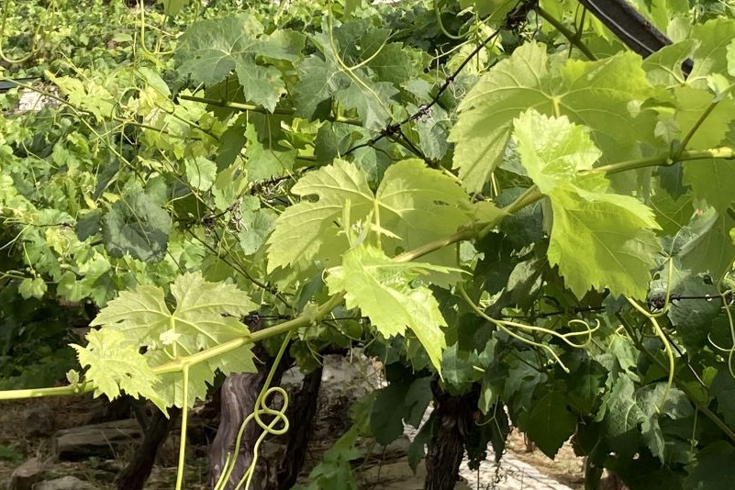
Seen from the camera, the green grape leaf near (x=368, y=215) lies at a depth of 116.4cm.
